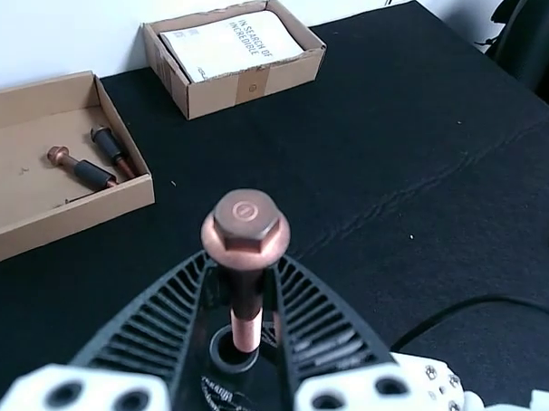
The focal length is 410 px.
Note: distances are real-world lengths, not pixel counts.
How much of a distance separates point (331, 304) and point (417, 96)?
1.651 ft

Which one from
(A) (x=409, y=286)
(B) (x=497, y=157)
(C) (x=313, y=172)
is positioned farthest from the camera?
(B) (x=497, y=157)

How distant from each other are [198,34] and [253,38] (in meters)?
0.064

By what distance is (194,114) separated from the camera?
44.9 centimetres

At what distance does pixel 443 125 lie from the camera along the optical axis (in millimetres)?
516

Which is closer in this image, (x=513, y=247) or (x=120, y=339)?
(x=120, y=339)

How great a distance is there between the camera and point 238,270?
0.107 metres

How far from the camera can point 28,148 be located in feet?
1.290

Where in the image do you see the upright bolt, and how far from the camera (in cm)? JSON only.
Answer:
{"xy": [245, 228], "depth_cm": 10.2}

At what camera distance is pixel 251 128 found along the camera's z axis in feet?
1.513

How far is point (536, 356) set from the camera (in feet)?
1.184

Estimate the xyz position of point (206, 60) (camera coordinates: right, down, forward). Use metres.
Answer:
(-0.076, -0.162, 0.456)

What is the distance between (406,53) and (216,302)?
574mm

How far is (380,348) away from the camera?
0.283 ft

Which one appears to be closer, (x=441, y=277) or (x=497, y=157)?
(x=441, y=277)

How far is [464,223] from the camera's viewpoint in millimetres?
434

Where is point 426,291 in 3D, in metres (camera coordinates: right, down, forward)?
(0.141, 0.080, 0.381)

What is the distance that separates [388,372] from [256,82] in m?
0.423
